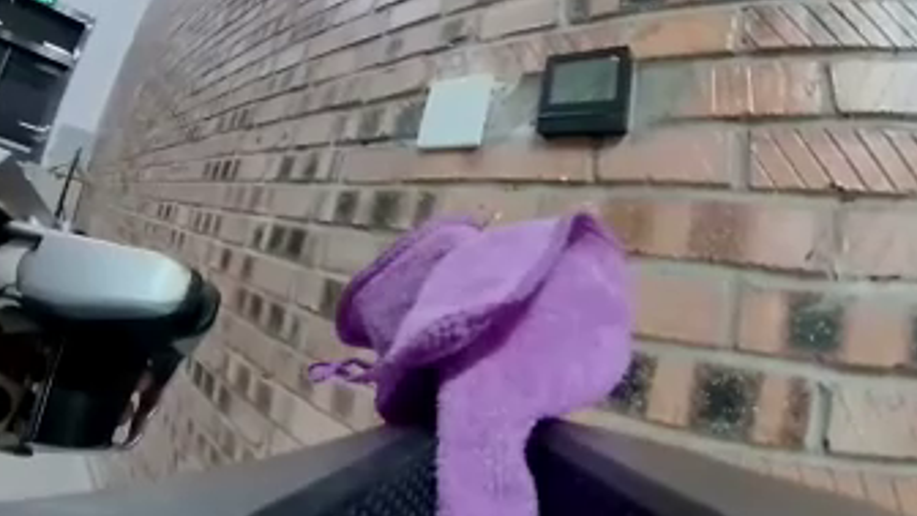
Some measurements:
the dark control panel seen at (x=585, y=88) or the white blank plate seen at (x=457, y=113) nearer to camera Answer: The dark control panel.
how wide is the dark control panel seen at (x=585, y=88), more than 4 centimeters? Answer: Yes.
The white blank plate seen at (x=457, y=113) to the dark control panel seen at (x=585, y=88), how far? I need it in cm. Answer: ~15.8 centimeters.
